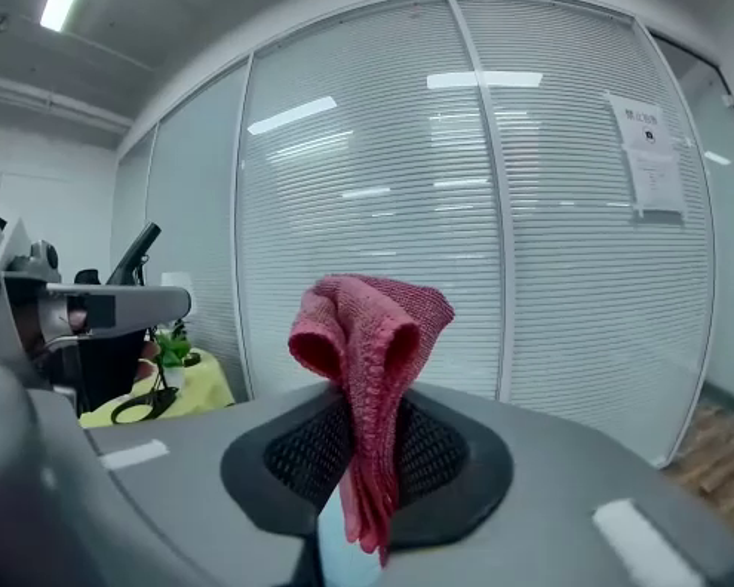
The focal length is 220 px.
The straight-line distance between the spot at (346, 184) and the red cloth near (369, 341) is 79.5 centimetres.
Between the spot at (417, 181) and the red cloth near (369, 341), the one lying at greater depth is the spot at (417, 181).
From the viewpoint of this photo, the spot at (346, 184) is 75.9 centimetres away.
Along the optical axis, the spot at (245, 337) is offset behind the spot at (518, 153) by 46.0 centimetres.
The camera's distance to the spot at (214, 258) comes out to 102.1 centimetres.
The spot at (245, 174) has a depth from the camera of 88.9 centimetres.
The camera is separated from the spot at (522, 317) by 66.2 centimetres.
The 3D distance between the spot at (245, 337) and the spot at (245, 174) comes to 78.3 centimetres.
